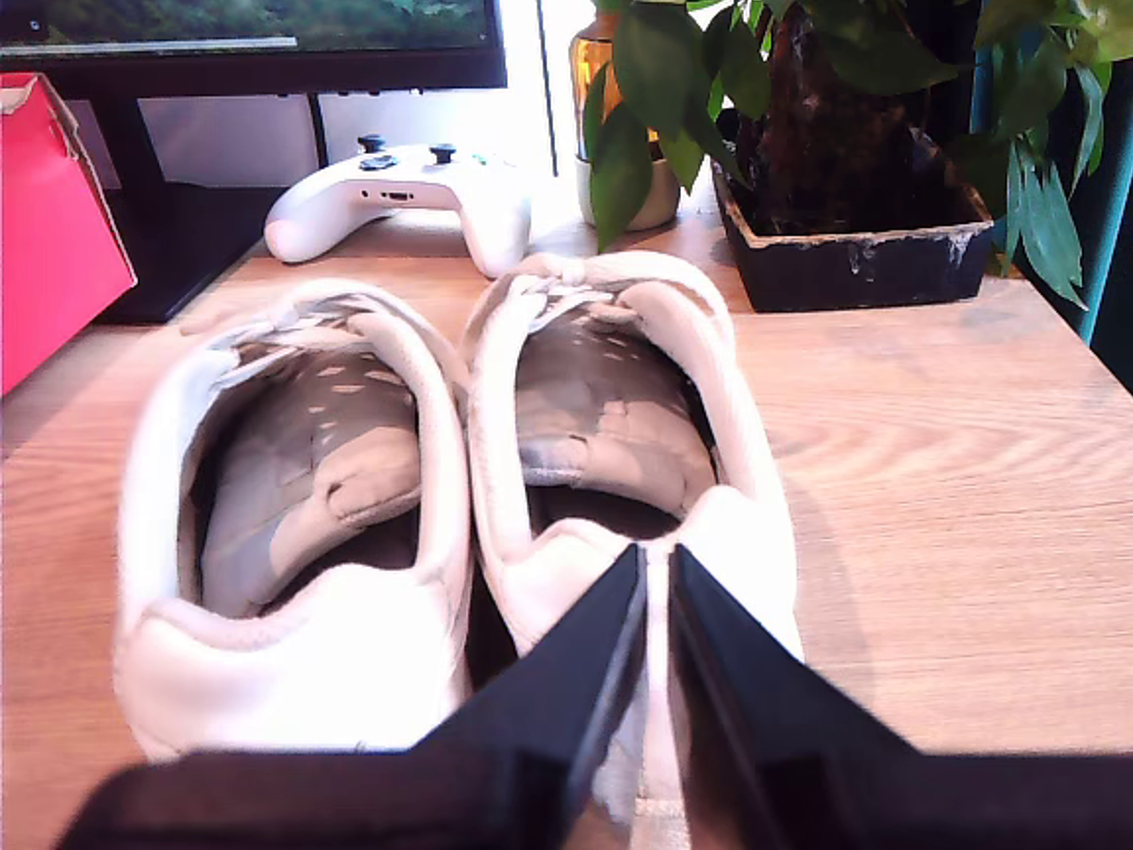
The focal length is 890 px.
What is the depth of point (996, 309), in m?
0.447
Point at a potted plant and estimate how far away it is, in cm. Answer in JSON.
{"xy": [846, 211], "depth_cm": 49.6}
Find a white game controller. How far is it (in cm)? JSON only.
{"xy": [382, 182], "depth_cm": 51.3}
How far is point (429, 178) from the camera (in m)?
0.505
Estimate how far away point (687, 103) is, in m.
0.434
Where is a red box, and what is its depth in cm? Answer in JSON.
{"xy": [63, 258], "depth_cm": 42.5}
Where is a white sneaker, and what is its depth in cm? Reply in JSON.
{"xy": [246, 496], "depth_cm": 24.7}
